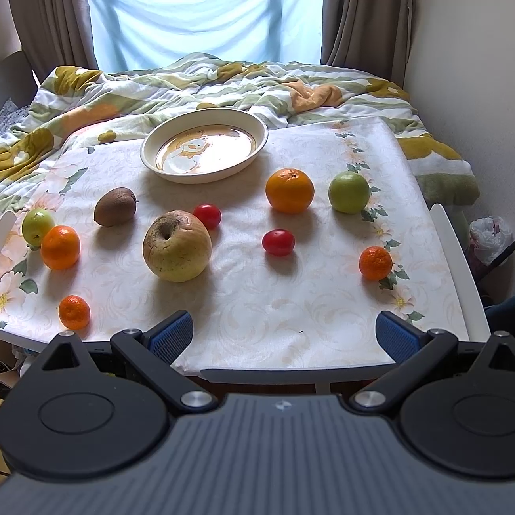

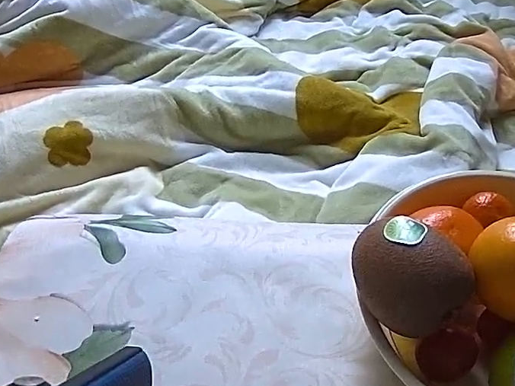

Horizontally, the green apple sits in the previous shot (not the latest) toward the right.
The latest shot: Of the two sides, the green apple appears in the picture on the right.
